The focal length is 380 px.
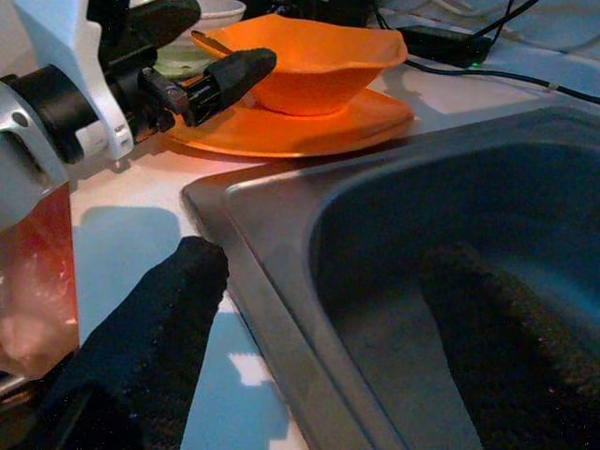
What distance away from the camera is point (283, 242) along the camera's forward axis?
0.727 feet

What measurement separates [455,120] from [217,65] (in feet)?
0.852

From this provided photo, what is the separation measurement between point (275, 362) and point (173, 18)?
0.214 m

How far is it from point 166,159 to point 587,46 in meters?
0.488

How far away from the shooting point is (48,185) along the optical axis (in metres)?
0.202

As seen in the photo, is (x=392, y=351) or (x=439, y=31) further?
(x=439, y=31)

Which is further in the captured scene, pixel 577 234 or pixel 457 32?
pixel 457 32

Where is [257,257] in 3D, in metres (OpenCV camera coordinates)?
(-0.023, 0.020, 0.210)

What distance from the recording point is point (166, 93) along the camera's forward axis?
20.7 cm

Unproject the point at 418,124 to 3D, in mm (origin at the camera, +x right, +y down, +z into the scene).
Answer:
(118, -95, 369)

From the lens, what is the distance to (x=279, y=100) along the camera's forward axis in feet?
1.088

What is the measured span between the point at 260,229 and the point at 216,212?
3.1cm

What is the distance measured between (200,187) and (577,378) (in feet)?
0.758

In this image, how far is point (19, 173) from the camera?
18.4cm

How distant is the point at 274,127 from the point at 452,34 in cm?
38.6

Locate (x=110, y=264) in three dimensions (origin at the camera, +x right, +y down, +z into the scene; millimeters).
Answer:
(-103, 24, 206)

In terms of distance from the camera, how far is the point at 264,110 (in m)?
0.360

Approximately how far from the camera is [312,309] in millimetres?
183

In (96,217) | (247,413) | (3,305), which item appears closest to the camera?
(247,413)

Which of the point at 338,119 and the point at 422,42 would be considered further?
the point at 422,42

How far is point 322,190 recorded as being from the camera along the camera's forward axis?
26.7 cm

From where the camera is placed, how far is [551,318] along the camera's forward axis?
68mm

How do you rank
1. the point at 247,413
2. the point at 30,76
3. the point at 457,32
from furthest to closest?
the point at 457,32
the point at 30,76
the point at 247,413
